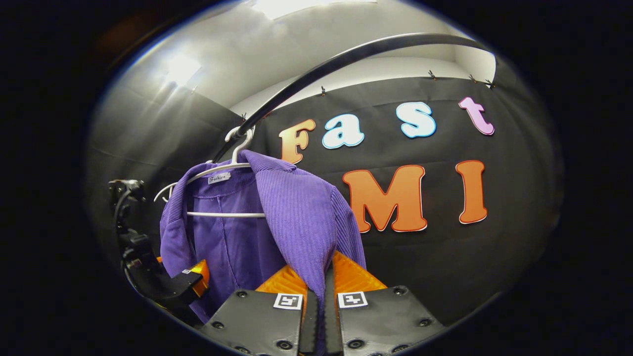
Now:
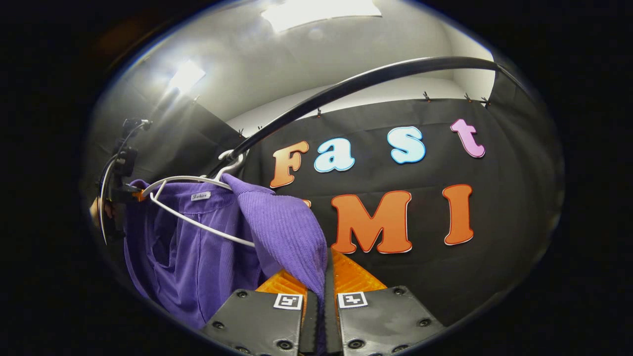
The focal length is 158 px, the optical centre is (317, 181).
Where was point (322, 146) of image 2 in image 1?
[329, 123]
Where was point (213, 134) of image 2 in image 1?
[215, 120]
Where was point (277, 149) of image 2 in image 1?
[282, 129]
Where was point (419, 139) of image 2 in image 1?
[429, 114]
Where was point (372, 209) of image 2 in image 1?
[385, 184]
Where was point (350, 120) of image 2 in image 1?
[356, 97]
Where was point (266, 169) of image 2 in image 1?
[272, 150]
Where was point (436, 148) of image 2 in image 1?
[446, 124]
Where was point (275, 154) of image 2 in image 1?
[281, 134]
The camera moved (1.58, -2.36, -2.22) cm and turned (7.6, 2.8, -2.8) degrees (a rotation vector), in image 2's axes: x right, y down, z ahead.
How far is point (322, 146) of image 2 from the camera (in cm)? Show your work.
In image 1: (329, 123)
Lens distortion: too large to triangulate
Depth by eye: about 95.4 cm
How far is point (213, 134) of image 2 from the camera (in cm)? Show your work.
In image 1: (215, 120)
Lens distortion: too large to triangulate
Depth by eye: about 110.0 cm
